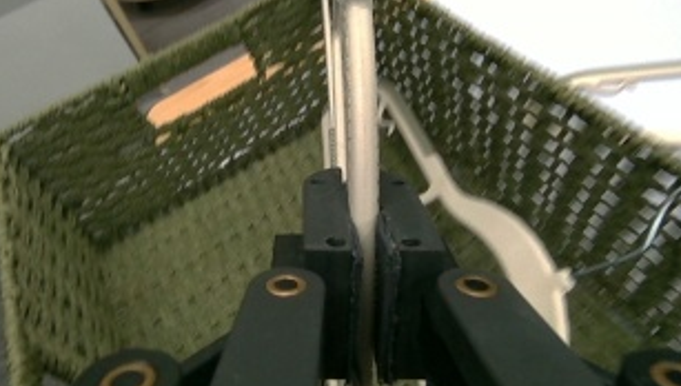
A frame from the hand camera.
Which has the larger distance to the camera, the surface at (69,29) or the surface at (511,238)? -> The surface at (69,29)
For the surface at (553,80) and the surface at (98,305), whose distance to the camera is larger? -> The surface at (98,305)
Work out how far the surface at (504,231) is from the camera's viewpoint. -> Approximately 22.9 cm
For the surface at (43,218) and the surface at (278,196), which is farther from the camera? -> The surface at (278,196)
